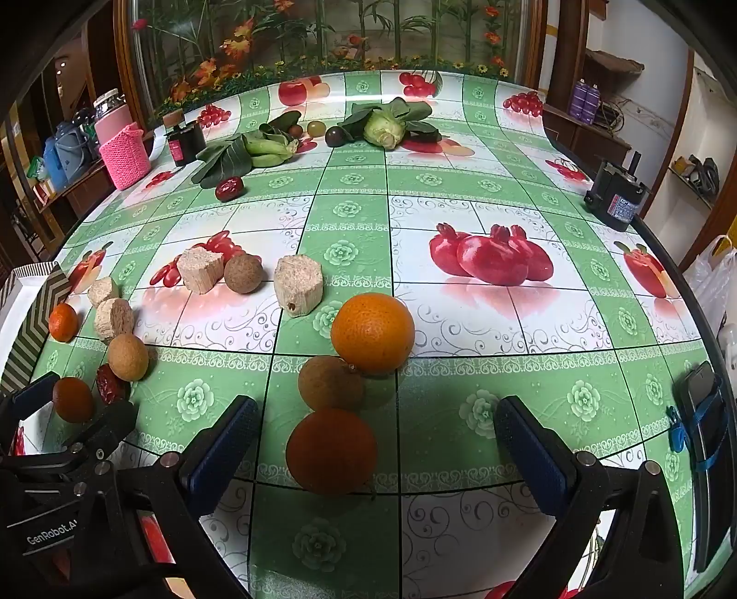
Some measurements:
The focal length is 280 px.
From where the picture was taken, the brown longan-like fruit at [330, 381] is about 10.0 centimetres away.
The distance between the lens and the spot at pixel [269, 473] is 9.6 centimetres.
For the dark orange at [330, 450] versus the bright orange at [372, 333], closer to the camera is the dark orange.
